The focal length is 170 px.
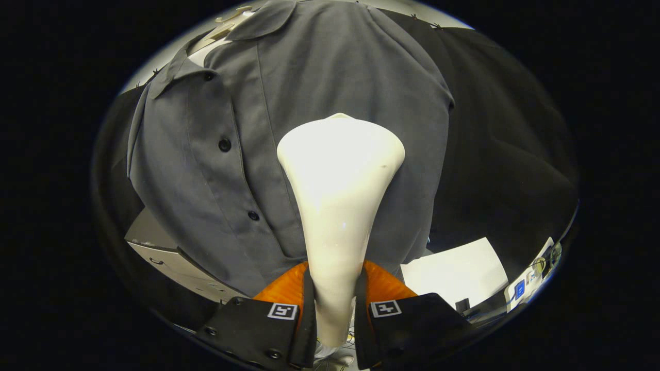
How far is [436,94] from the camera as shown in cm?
13.0

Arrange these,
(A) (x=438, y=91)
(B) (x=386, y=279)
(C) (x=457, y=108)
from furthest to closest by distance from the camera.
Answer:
(C) (x=457, y=108) → (A) (x=438, y=91) → (B) (x=386, y=279)

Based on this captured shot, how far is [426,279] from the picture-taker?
0.555 m

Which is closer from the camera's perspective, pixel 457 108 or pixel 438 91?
pixel 438 91

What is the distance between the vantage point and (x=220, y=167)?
0.154 metres

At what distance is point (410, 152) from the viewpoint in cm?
16.6

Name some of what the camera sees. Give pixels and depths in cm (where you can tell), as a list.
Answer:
- steamer (337, 175)
- shirt (319, 77): 12.8 cm

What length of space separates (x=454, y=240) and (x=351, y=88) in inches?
53.33

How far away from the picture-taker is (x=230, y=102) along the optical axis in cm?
12.5

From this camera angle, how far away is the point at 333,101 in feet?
0.471

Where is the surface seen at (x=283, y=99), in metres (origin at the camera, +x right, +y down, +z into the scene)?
(-0.051, -0.100, 0.135)

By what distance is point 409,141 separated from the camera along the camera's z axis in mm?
161

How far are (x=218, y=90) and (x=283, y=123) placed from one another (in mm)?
96

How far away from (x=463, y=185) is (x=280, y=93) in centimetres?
110.8

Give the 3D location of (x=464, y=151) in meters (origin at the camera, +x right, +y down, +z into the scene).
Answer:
(0.779, -0.254, 0.740)

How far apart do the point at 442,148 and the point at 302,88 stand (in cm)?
17.3

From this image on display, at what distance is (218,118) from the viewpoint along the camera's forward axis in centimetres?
13.2
